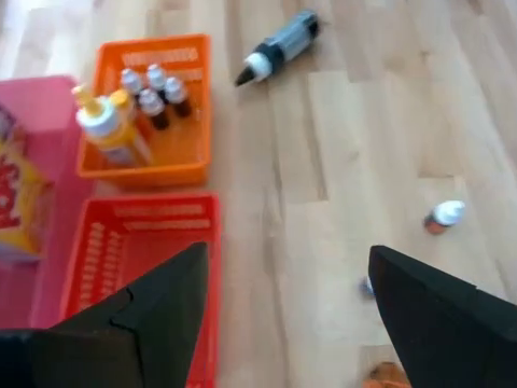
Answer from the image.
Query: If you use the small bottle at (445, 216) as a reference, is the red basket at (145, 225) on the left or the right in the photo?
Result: Left
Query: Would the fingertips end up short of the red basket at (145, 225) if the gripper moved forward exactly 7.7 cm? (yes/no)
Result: Yes
